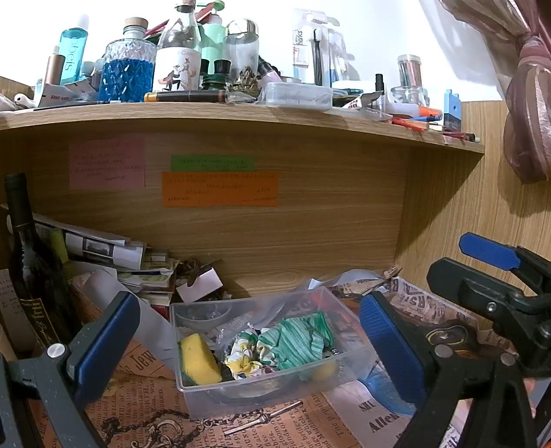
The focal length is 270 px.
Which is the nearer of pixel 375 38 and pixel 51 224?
pixel 51 224

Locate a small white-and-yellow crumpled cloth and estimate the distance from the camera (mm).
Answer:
(244, 350), 277 mm

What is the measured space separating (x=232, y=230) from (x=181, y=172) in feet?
0.456

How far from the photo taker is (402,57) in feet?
1.428

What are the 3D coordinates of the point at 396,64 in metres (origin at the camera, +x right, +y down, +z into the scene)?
(0.297, -0.371, 0.503)

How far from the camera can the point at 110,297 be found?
0.967 feet

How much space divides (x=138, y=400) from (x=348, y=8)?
0.805m

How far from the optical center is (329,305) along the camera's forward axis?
425 mm

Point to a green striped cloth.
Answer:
(298, 339)

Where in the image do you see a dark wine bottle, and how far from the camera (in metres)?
(29,268), 0.186 metres

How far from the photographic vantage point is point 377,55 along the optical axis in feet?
1.597

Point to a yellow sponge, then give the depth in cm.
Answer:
(198, 357), 24.6 cm

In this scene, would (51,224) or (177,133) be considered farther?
(177,133)

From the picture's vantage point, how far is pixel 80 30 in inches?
8.55

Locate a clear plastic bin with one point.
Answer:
[355, 355]

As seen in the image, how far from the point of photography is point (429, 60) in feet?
1.511

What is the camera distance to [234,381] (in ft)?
0.766

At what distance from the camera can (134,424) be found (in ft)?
0.690

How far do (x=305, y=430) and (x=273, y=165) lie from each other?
41.6 cm

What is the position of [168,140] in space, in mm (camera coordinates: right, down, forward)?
(-175, -139, 403)

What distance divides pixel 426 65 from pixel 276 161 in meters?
0.442

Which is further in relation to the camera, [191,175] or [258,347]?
[191,175]
